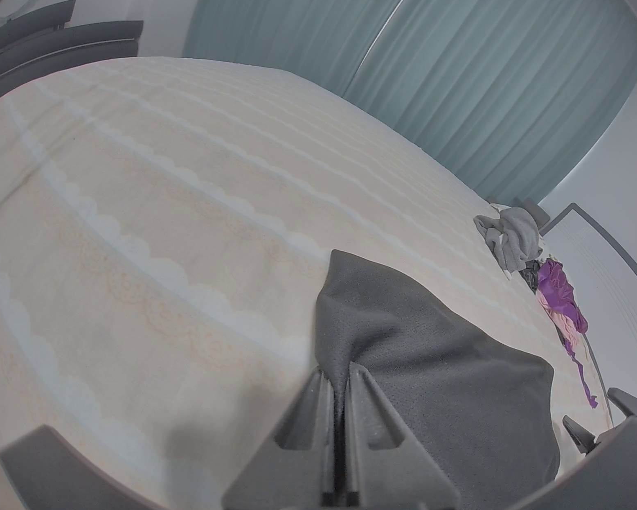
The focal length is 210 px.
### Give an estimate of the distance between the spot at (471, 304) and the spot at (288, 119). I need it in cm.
About 40.4 cm.

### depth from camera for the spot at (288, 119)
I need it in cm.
About 34.0 cm.

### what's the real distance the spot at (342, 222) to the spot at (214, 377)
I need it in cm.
About 16.3 cm.

